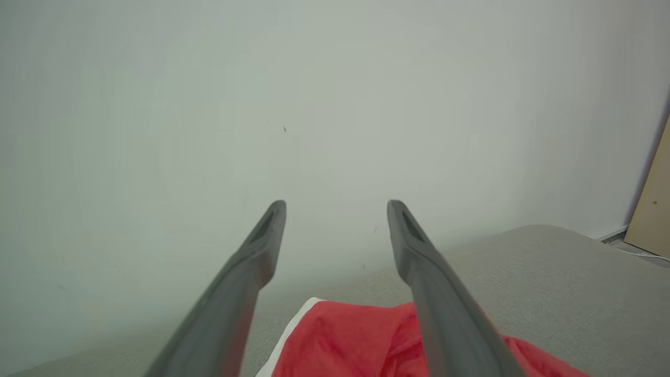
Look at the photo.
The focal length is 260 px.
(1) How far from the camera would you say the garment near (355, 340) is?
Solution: roughly 23.3cm
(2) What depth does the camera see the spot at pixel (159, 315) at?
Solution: roughly 44.4cm
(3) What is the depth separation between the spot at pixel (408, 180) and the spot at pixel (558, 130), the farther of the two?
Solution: roughly 13.2cm
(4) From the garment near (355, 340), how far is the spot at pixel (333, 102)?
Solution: roughly 36.1cm
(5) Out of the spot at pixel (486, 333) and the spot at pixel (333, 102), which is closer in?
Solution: the spot at pixel (486, 333)
